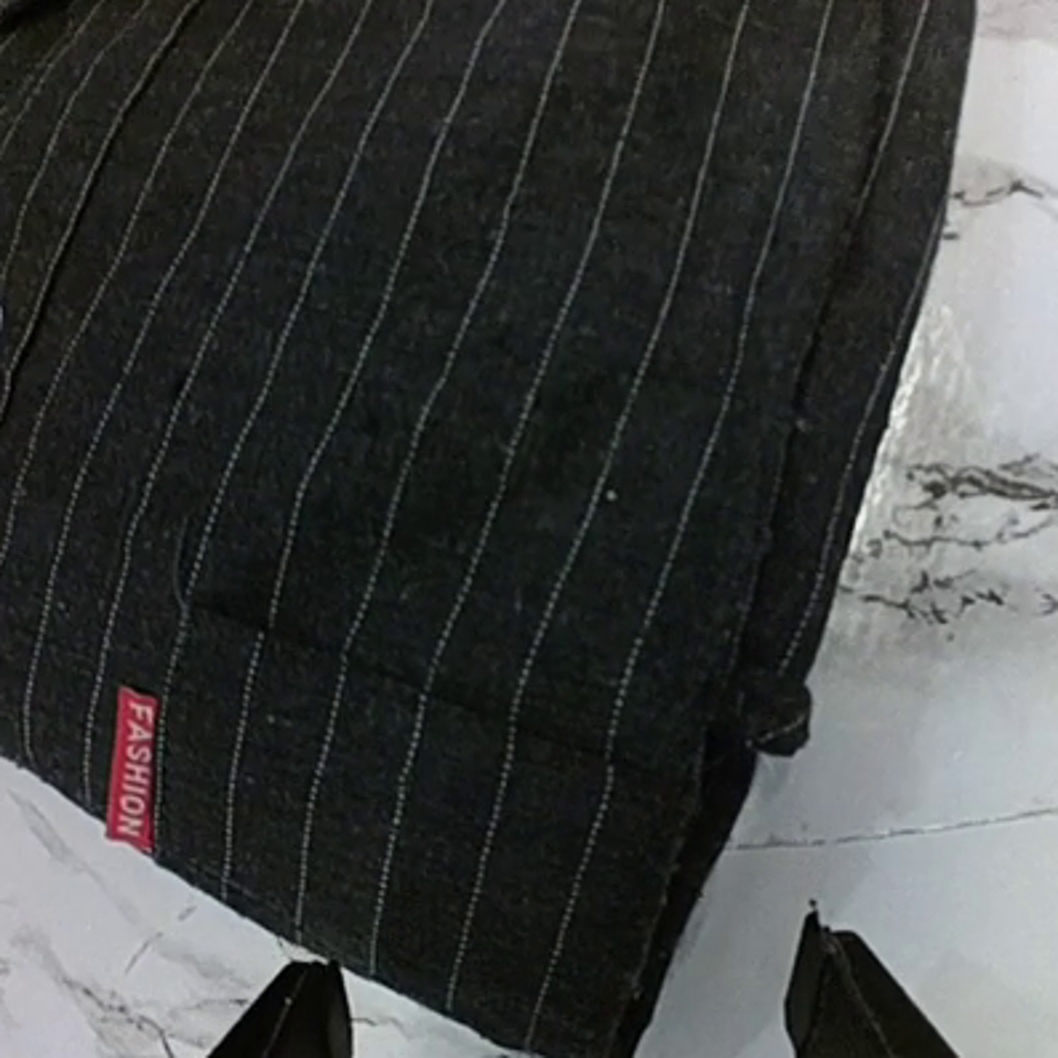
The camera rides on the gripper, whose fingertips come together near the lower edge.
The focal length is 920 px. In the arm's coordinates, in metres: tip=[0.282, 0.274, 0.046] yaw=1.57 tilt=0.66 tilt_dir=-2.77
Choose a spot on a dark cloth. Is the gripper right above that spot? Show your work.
Dark cloth: pixel (457, 267)
Where the gripper would land: (566, 984)
Offset right in the picture ~ -0.011 m
Offset up in the picture ~ 0.089 m
Picture right, in the arm's axes = (cos(yaw), sin(yaw)) = (cos(1.57), sin(1.57)) = (0.001, 1.000)
Picture up, in the arm's axes = (-sin(yaw), cos(yaw)) = (-1.000, 0.001)
Move = offset right * picture right + offset up * picture up = -0.011 * (0.001, 1.000) + 0.089 * (-1.000, 0.001) = (-0.089, -0.011) m
New position = tip + move = (0.282, 0.274) + (-0.089, -0.011) = (0.193, 0.263) m
Distance to move = sqrt((-0.089)**2 + (-0.011)**2) = 0.090 m
Lined up (within 0.02 m)? 0.090 >= 0.02, so no
